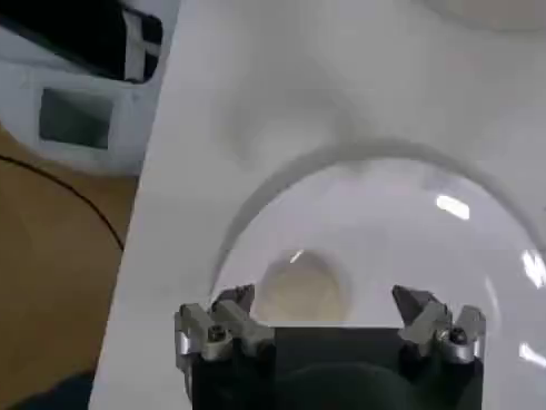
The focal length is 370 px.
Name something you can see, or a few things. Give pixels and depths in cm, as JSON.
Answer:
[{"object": "baozi", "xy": [298, 290], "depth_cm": 34.0}, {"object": "plate", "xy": [394, 224], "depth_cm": 34.3}]

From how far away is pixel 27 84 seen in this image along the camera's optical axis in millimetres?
938

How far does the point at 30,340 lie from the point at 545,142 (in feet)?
4.58

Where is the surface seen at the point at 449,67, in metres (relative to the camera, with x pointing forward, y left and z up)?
(0.356, -0.178, 0.138)

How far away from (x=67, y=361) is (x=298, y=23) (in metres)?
1.23

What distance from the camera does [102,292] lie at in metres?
1.17

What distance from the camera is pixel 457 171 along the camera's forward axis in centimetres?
34.6

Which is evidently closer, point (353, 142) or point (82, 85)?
point (353, 142)

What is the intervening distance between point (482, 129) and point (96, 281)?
1.15 meters

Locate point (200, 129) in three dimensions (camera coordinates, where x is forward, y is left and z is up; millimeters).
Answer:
(361, 68, 71)

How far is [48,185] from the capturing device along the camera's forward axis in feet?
3.89

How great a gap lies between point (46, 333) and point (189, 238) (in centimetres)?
109.0

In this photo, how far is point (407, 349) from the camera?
0.417 ft

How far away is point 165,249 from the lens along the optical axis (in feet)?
1.16

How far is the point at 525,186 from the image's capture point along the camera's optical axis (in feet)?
1.12

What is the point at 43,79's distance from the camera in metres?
0.92

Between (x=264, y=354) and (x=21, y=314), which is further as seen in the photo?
(x=21, y=314)

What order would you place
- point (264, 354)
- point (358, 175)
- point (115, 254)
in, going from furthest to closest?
point (115, 254) → point (358, 175) → point (264, 354)
